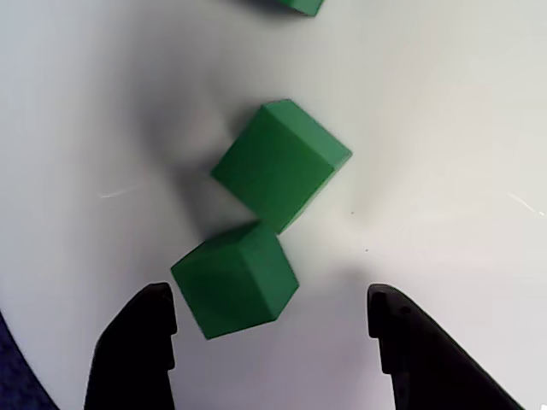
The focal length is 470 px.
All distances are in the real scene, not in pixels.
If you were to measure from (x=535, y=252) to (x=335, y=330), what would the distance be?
6.3cm

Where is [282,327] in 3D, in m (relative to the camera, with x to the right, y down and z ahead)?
(-0.008, 0.038, 0.139)

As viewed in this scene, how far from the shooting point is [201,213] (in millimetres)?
133

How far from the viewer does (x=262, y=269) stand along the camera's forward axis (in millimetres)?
113

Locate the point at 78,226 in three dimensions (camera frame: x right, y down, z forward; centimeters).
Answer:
(-7.7, 0.8, 14.0)

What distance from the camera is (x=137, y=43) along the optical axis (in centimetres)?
12.1

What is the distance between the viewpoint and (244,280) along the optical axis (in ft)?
0.35

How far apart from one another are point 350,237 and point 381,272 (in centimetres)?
1.3

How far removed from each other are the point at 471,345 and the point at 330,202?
60 mm

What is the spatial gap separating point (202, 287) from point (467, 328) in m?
0.07

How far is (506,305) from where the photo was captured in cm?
12.1

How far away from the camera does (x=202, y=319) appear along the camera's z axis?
0.11m

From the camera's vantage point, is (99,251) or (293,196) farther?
(99,251)

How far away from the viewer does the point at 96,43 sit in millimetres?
121

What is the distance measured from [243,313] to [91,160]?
70 millimetres

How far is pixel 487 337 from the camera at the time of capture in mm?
125

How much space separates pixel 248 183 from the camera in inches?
4.12

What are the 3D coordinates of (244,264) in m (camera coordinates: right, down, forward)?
(-0.014, 0.014, 0.107)

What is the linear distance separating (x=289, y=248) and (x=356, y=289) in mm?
22
